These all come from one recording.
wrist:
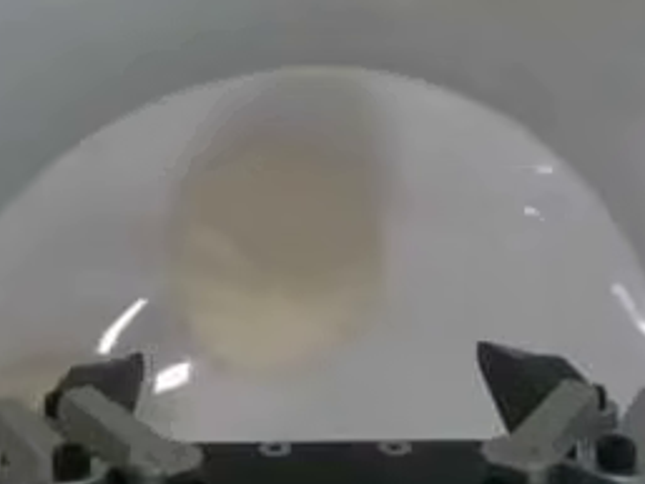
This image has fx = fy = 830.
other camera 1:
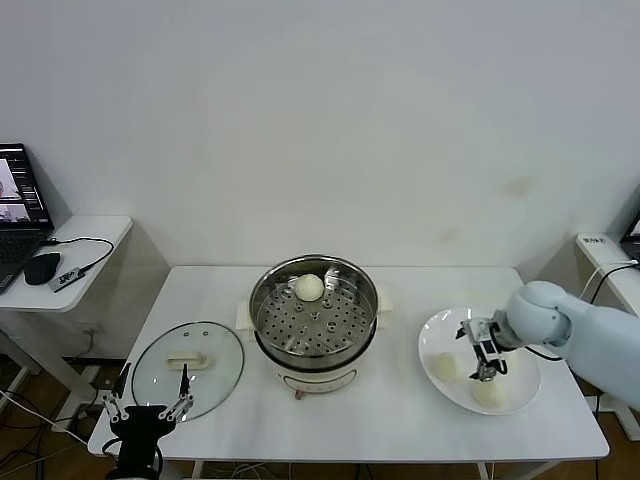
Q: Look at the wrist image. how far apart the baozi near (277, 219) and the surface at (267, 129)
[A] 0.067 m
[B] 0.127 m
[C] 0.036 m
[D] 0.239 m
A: C
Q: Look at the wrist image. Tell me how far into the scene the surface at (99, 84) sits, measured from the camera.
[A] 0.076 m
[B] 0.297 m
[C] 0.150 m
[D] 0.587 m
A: B
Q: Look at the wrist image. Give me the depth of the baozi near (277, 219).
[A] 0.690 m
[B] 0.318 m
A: B
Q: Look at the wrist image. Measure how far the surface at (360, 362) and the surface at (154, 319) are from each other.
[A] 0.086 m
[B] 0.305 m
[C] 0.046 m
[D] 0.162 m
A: A
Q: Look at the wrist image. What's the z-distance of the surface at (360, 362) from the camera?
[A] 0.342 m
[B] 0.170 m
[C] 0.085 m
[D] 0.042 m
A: A
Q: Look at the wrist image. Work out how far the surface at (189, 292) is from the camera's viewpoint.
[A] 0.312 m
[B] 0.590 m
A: A
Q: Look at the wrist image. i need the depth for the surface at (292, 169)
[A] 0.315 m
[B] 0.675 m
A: A
